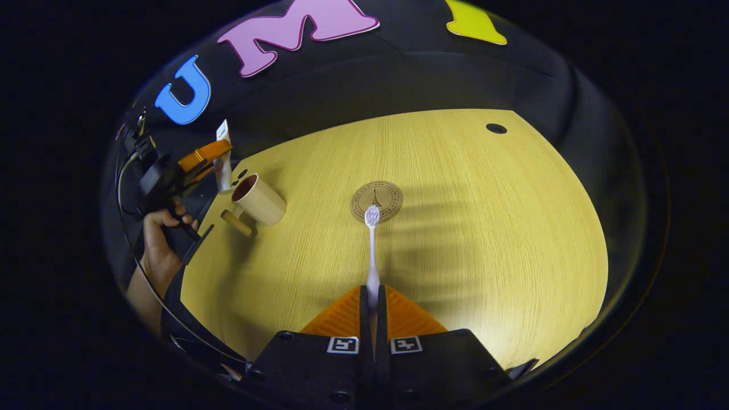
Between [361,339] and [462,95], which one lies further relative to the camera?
[462,95]

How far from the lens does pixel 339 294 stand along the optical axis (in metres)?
0.23

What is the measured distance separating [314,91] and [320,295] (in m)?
0.52

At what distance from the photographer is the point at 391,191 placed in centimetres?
30.4

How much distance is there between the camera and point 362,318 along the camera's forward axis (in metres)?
0.09

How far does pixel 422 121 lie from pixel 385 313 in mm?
480

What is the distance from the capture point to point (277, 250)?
0.30 metres

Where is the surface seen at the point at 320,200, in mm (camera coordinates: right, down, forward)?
(-85, -23, 343)

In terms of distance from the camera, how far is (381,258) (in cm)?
24.1

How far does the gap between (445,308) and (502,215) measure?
169 mm

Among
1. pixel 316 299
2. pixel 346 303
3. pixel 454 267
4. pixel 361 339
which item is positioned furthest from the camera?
pixel 316 299

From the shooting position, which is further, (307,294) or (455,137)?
(455,137)

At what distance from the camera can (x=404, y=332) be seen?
7.7 cm

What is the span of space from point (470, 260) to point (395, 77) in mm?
466

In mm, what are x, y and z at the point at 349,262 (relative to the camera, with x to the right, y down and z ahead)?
(-23, 84, 252)

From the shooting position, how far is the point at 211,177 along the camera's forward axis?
0.61 metres

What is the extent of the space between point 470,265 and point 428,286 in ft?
0.20

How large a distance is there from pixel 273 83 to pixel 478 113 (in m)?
0.57

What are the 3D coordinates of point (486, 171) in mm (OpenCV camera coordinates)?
(213, -79, 267)

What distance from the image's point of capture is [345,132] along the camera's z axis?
1.563 feet

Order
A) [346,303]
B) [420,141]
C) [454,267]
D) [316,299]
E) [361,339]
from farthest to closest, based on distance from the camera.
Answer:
[420,141] → [316,299] → [454,267] → [346,303] → [361,339]

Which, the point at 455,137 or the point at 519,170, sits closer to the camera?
the point at 519,170

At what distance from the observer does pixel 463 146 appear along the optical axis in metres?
0.32
